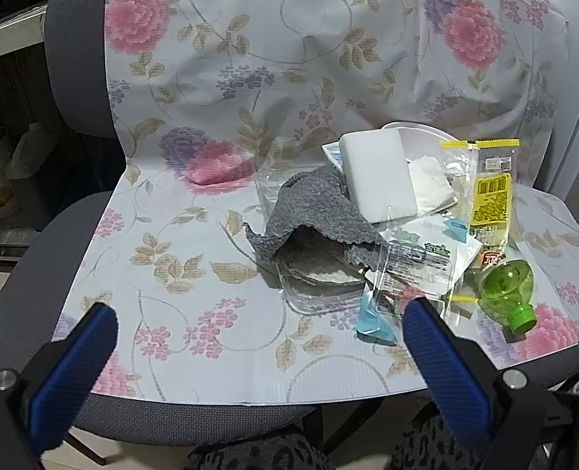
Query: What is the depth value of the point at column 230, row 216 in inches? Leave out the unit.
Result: 18.3
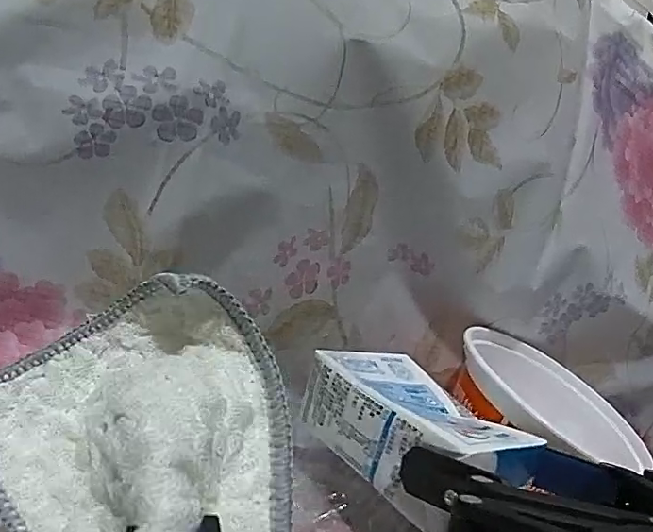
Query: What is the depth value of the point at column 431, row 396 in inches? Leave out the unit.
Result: 10.6
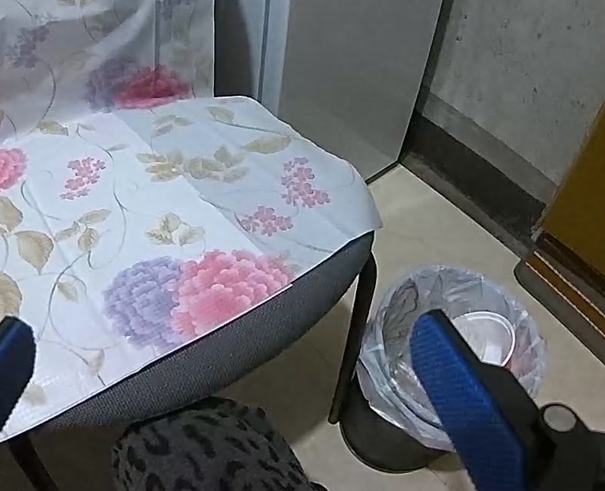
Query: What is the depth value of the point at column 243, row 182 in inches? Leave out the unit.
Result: 18.3
